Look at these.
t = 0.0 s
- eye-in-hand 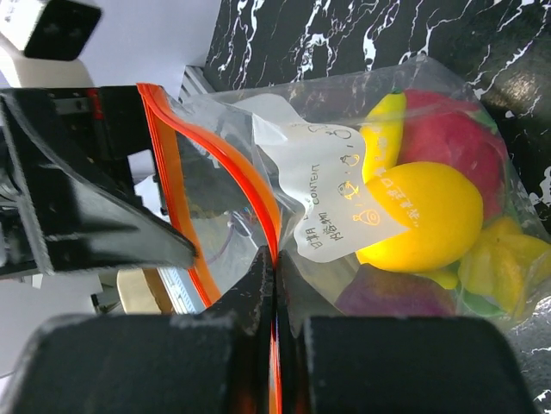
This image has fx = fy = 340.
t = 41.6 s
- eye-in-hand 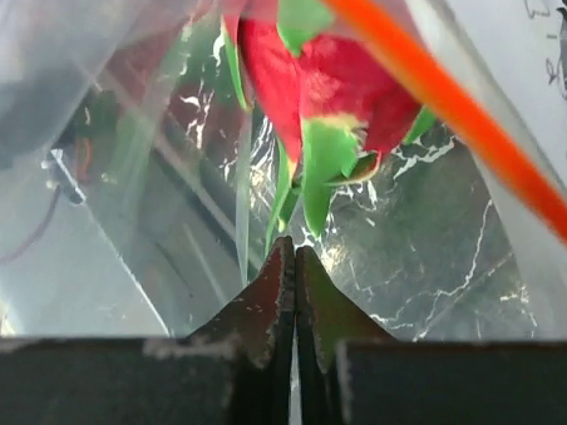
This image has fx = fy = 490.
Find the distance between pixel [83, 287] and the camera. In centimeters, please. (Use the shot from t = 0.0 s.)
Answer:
214.0
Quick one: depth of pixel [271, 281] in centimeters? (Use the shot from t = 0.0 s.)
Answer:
10.3
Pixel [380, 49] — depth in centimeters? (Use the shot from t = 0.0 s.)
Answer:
34.8
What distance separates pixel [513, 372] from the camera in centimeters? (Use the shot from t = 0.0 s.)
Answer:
3.0
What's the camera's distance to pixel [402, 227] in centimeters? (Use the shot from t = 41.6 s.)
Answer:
25.3
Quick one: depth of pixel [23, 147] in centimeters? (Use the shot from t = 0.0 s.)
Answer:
16.6
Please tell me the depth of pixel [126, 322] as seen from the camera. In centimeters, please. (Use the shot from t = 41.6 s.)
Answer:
49.3
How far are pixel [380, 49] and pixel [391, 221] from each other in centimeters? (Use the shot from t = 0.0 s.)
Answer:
24.0
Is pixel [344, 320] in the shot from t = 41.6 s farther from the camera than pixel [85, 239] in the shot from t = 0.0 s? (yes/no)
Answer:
No.
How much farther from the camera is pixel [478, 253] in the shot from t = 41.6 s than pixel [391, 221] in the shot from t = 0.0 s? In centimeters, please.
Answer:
4.0
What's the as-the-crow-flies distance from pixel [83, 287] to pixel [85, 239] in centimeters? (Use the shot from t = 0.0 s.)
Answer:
230.7
